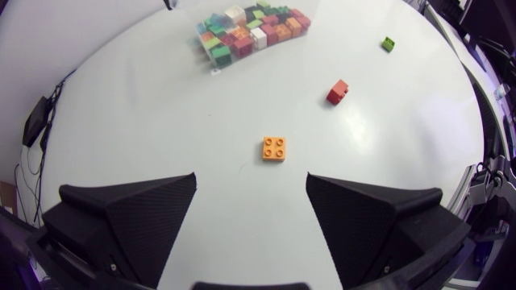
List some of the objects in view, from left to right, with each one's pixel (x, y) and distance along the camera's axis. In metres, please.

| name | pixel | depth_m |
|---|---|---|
| orange toy brick | [206, 36] | 0.250 |
| green toy brick | [218, 31] | 0.251 |
| green toy brick | [221, 55] | 0.303 |
| clear plastic box | [228, 31] | 0.260 |
| white toy brick | [236, 14] | 0.231 |
| orange toy brick | [239, 32] | 0.273 |
| red toy brick | [243, 47] | 0.310 |
| white toy brick | [259, 37] | 0.306 |
| red toy brick | [272, 35] | 0.315 |
| red toy brick | [272, 19] | 0.275 |
| orange toy brick | [273, 148] | 0.259 |
| orange toy brick | [284, 33] | 0.325 |
| orange toy brick | [293, 24] | 0.309 |
| red toy brick | [305, 22] | 0.319 |
| red toy brick | [337, 93] | 0.268 |
| green toy brick | [388, 44] | 0.324 |

